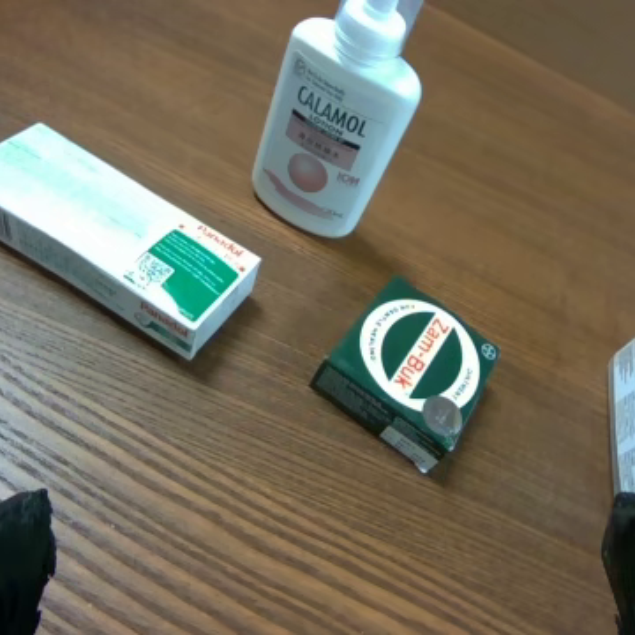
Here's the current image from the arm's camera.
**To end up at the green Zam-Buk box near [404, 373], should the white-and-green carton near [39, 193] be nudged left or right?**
Right

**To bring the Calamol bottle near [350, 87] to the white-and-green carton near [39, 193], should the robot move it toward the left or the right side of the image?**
Left

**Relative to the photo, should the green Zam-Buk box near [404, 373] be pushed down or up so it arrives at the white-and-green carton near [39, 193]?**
Up

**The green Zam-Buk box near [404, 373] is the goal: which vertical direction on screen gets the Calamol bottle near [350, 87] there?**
Down

